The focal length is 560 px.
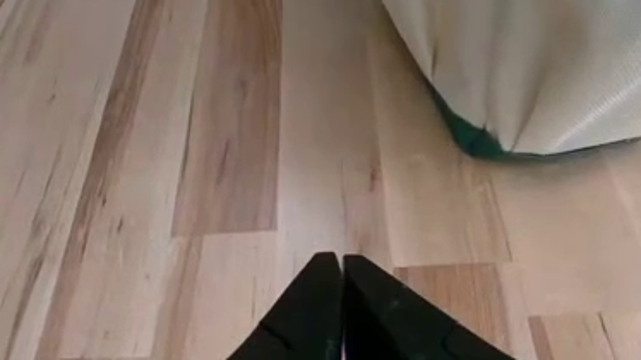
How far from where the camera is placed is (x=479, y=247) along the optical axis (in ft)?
0.691

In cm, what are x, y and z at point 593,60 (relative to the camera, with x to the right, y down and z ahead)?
(8.5, -3.7, 17.7)

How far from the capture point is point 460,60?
217 mm

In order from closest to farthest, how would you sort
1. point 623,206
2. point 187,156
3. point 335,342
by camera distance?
1. point 335,342
2. point 623,206
3. point 187,156

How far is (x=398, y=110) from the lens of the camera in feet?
0.839

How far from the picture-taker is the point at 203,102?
269 millimetres

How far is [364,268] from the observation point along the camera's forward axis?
97 millimetres

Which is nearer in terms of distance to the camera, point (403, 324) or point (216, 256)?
point (403, 324)

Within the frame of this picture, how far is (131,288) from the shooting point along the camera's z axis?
21.0cm

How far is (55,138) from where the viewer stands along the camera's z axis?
262 millimetres

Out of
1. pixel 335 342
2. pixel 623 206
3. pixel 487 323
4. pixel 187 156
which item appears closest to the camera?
pixel 335 342

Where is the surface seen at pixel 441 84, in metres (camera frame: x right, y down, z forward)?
(0.051, -0.041, 0.239)

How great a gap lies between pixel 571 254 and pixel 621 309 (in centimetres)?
2.4

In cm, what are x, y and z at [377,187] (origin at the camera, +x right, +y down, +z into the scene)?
(2.3, 0.3, 23.1)

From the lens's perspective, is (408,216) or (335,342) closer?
(335,342)

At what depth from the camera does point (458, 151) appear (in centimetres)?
23.9

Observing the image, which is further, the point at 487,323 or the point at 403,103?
the point at 403,103

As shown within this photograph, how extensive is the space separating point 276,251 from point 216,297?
29 mm

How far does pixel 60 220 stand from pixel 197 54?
0.370 ft

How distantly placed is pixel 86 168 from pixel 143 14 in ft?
0.370

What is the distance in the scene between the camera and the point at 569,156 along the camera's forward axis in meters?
0.233

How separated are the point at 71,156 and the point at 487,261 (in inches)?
7.45

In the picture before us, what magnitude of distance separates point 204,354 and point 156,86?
144 millimetres
